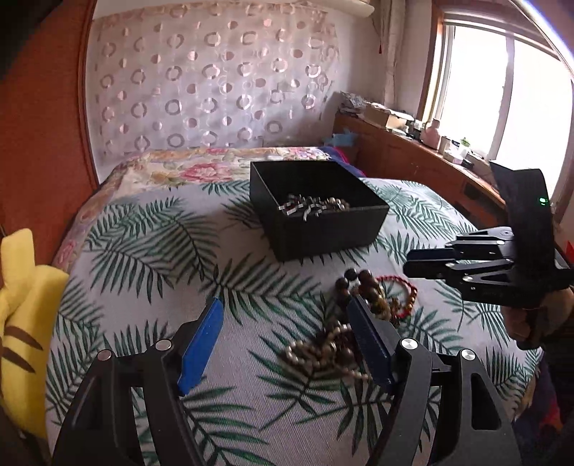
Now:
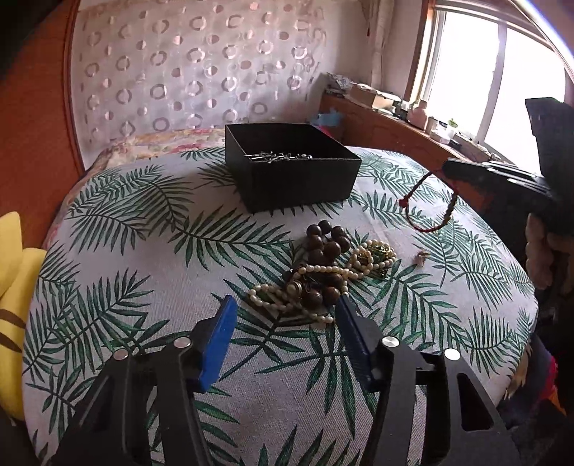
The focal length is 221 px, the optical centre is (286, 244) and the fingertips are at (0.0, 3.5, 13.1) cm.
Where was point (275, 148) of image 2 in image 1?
[302, 190]
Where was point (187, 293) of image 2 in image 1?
[222, 349]
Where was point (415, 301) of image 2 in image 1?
[434, 348]
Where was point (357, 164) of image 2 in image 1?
[384, 211]
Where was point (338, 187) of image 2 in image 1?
[365, 234]
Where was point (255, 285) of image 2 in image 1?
[290, 342]
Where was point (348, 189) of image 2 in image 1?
[375, 235]
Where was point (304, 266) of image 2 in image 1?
[337, 325]
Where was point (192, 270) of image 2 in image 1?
[225, 324]
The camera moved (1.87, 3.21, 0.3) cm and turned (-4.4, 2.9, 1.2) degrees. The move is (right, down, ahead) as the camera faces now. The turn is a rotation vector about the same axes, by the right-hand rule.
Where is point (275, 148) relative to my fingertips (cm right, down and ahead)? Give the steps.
Same point in image 1: (302, 190)
Lens distortion: too large to triangulate
Estimated depth: about 29.4 cm
Right of the camera: about -1.6 cm
Down from the camera: about -13.6 cm
From the fingertips = (right, down, depth) - fingertips = (-1.6, -13.6, 29.4) - (0.0, 3.5, 13.1) = (-1.6, -17.1, 16.3) cm
Between the fingers? no
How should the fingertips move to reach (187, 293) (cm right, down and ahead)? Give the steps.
Same point in image 1: (222, 349)
Lens distortion: too large to triangulate
Estimated depth: about 14.5 cm
Right of the camera: about -7.1 cm
Down from the camera: about 3.6 cm
From the fingertips = (right, down, depth) - fingertips = (-7.1, 3.6, 14.5) - (0.0, 3.5, 13.1) = (-7.1, 0.1, 1.4) cm
Between the fingers? no
